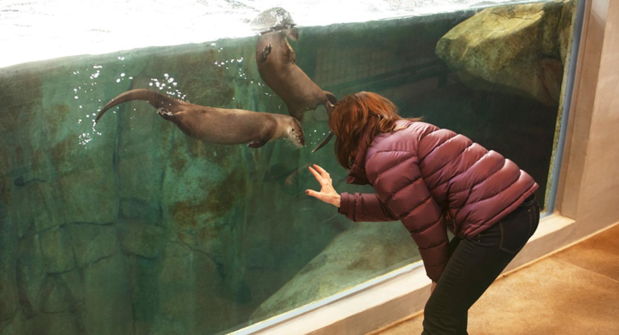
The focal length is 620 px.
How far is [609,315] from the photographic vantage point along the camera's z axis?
3.49 metres

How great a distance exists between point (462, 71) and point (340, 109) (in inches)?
62.6

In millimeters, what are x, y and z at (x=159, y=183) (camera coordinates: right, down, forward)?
(-621, 68, 2553)

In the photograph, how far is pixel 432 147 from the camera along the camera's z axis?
221 cm

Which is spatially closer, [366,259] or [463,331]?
[463,331]

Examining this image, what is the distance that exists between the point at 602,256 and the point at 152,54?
339 cm

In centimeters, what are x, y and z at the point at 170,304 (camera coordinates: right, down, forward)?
(-61, 60, 270)

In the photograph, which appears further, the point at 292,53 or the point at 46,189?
the point at 292,53

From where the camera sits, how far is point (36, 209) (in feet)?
7.52

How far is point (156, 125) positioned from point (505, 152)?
2402 mm

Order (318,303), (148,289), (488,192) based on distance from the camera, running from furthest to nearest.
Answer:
(318,303)
(148,289)
(488,192)

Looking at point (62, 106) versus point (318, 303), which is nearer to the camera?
point (62, 106)

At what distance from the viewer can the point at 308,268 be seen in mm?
3146

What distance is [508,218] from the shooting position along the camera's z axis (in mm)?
2248

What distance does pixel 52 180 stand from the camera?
2295 millimetres

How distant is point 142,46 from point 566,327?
2.66m

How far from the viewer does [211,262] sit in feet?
9.09

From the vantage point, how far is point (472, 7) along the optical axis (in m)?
3.50

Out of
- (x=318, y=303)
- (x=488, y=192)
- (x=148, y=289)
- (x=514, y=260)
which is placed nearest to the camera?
(x=488, y=192)

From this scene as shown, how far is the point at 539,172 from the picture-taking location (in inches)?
170

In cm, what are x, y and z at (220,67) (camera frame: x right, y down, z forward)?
(-37, -42, 258)

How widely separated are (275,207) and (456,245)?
894 mm

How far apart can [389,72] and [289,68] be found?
0.67m
